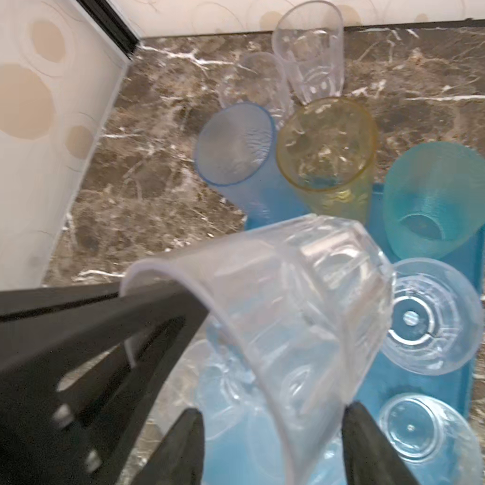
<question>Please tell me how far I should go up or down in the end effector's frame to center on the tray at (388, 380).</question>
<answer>Move 6.9 in down.</answer>
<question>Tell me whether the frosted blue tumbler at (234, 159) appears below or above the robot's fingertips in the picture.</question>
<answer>In the picture, the frosted blue tumbler at (234, 159) is above the robot's fingertips.</answer>
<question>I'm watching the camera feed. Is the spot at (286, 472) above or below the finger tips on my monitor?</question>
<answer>The spot at (286, 472) appears below the finger tips in the picture.</answer>
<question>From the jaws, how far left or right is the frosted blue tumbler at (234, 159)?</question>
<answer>About 1.4 in to the left, I think.</answer>
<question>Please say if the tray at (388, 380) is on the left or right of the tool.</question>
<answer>Should be right.</answer>
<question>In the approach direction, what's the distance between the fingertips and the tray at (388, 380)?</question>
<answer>It's 6.5 in.</answer>
